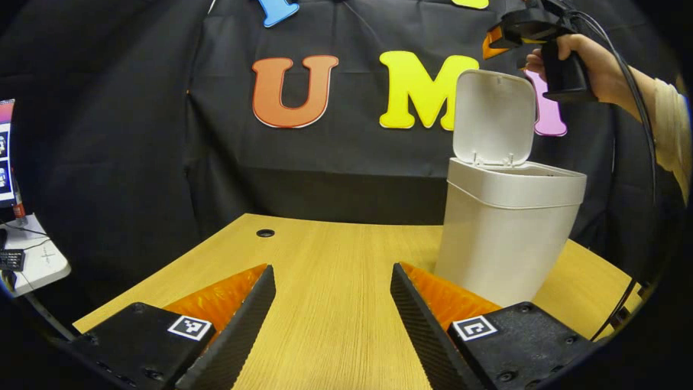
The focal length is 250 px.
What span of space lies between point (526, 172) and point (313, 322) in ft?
1.560

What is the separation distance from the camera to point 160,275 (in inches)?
14.07

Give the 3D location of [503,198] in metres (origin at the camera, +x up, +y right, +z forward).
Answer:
(-0.009, 0.179, 0.240)

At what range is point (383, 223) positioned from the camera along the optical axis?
0.799 metres

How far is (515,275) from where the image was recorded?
10.43 inches

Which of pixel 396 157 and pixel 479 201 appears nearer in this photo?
pixel 479 201

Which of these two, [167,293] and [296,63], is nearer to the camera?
[167,293]

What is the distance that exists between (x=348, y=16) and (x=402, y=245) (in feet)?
2.838

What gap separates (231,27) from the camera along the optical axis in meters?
0.624

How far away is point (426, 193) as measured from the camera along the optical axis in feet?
2.505

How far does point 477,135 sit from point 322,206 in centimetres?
53.2

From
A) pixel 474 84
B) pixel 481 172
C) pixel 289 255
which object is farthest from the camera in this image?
pixel 289 255

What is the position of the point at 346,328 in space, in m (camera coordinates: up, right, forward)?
(-0.232, 0.002, 0.322)

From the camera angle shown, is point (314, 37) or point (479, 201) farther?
point (314, 37)

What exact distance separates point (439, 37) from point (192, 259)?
1.048 meters

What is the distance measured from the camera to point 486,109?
1.207 ft

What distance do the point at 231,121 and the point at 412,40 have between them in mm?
690

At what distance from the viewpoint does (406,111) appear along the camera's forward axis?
0.704 m

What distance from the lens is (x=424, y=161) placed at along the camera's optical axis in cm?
73.7

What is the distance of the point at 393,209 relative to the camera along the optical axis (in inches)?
30.83

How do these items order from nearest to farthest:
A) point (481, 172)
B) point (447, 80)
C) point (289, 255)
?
point (481, 172) → point (289, 255) → point (447, 80)

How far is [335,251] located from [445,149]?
48.8cm

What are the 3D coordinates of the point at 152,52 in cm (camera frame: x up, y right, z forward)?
(49.1, -62.3, 45.6)
